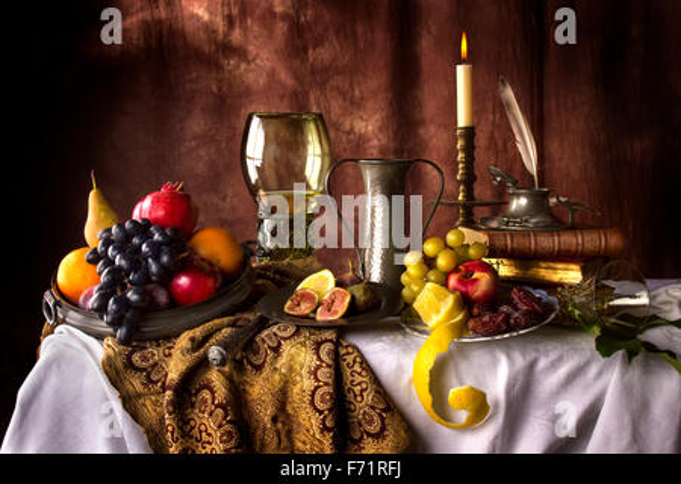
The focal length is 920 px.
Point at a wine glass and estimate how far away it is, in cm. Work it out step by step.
Position in the image: (285, 177)
Edge pixels: (282, 259), (286, 112)
Apparent size = sqrt((286 - 282)^2 + (259 - 112)^2) = 147 px
Real size: about 27.2 cm
Distance from the camera = focal length * real size / apparent size = 920 * 27.2 / 147 = 170.2 cm
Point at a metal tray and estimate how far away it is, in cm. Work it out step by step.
Position in the image: (153, 319)
Edge pixels: (47, 321), (245, 298)
Apparent size = sqrt((245 - 47)^2 + (321 - 298)^2) = 199 px
Real size: about 28.6 cm
Distance from the camera = focal length * real size / apparent size = 920 * 28.6 / 199 = 132.2 cm
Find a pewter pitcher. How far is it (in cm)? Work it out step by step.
Position in the image: (382, 214)
Edge pixels: (377, 282), (388, 159)
Apparent size = sqrt((388 - 377)^2 + (282 - 159)^2) = 123 px
Real size: about 18.8 cm
Distance from the camera = focal length * real size / apparent size = 920 * 18.8 / 123 = 140.6 cm
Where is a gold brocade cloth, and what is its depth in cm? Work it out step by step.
Position in the image: (256, 394)
Edge pixels: (108, 375), (395, 409)
Apparent size = sqrt((395 - 108)^2 + (409 - 375)^2) = 289 px
Real size: about 39.5 cm
Distance from the camera = focal length * real size / apparent size = 920 * 39.5 / 289 = 125.7 cm
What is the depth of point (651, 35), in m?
2.211
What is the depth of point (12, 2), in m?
2.284
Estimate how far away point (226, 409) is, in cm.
122.6
